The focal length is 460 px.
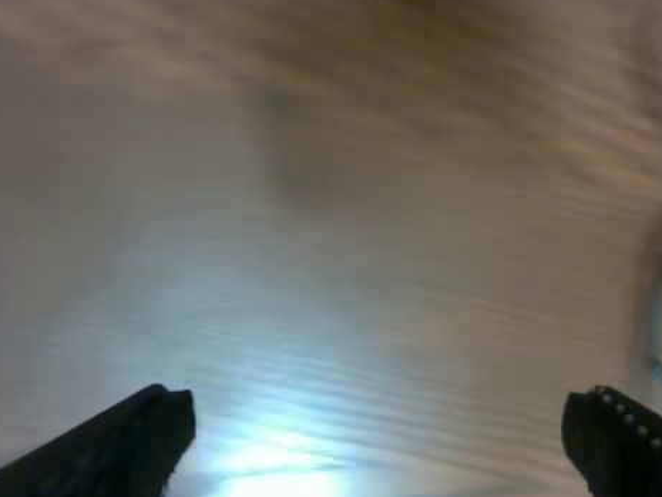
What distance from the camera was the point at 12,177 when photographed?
218 millimetres

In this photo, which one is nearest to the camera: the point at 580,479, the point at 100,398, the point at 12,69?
the point at 12,69

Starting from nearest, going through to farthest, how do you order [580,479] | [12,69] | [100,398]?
[12,69] → [100,398] → [580,479]

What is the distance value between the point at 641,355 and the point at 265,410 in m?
0.230

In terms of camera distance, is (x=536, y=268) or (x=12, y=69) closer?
(x=12, y=69)

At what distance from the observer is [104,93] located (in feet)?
0.714

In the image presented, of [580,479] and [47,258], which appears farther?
[580,479]

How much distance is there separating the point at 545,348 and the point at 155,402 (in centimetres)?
23.4

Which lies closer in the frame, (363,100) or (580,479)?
(363,100)

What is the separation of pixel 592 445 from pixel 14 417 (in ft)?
0.821

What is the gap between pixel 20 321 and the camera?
0.227 meters

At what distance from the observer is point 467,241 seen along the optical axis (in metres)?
0.246

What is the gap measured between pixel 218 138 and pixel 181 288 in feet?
0.243

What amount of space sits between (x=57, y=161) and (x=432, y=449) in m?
0.240

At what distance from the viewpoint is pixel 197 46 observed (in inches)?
8.61

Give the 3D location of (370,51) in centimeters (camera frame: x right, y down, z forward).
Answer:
(2.0, -9.7, 22.7)

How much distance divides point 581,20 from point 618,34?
0.081 ft

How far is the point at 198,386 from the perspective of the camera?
9.46 inches

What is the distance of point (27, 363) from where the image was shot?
0.230m

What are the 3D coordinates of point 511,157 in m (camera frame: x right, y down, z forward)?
(0.098, -0.050, 0.242)

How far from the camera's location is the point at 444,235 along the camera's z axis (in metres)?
0.244

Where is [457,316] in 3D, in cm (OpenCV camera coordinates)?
(7.1, 3.8, 25.1)

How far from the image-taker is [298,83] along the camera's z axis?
225 millimetres
